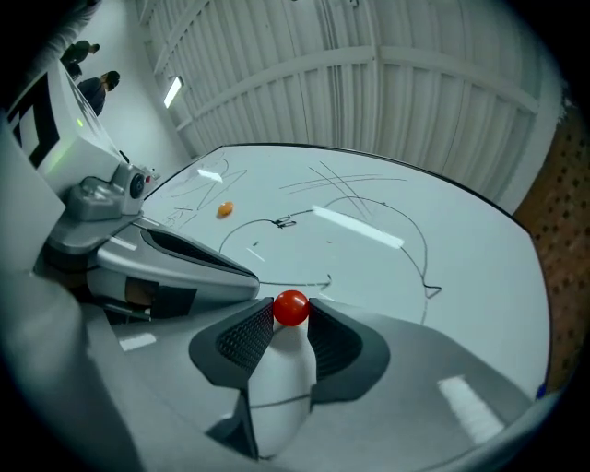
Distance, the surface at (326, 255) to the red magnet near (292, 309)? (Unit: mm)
The distance is about 71 mm.

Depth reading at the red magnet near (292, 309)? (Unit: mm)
Looks like 98 mm.

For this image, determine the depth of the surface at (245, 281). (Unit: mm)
I'd estimate 91 mm.

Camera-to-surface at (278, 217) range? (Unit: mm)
Looks like 197 mm.

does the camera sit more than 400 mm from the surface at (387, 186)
no

